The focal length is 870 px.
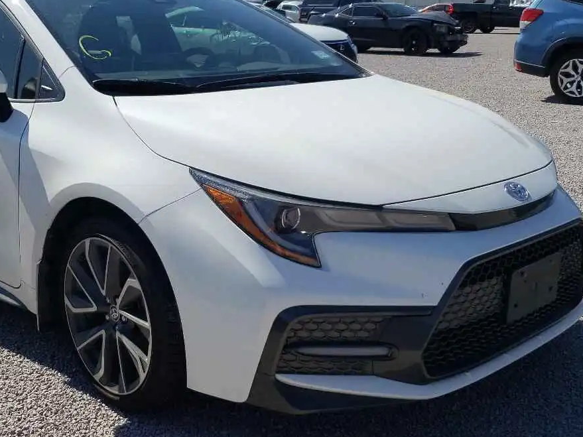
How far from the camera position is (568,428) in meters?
3.13

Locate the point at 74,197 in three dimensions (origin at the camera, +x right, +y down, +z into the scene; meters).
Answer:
(-0.77, -0.07, 3.03)

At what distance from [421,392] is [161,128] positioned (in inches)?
47.3

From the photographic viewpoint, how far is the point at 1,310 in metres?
4.14

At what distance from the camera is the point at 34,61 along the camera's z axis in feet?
11.0

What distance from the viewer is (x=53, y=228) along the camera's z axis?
316cm

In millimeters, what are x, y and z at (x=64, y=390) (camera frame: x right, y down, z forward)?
(-886, 673, 3322)

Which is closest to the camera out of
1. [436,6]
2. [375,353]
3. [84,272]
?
[375,353]

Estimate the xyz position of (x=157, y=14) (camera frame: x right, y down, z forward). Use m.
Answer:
(-0.60, -0.91, 3.82)

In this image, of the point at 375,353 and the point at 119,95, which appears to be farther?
the point at 119,95

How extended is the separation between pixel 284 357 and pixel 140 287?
1.83 ft

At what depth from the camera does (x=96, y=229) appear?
2.99m

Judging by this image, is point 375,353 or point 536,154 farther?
point 536,154

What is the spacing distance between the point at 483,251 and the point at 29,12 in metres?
2.04

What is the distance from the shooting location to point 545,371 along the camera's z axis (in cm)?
356

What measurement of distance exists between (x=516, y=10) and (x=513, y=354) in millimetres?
33954

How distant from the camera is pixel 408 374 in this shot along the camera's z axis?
2.71 m

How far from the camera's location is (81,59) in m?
3.31

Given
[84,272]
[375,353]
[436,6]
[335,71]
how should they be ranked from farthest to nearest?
[436,6]
[335,71]
[84,272]
[375,353]

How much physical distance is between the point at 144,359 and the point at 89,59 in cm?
121

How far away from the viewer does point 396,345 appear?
266 centimetres

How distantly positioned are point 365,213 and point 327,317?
0.34m

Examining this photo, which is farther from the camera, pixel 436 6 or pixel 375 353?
pixel 436 6
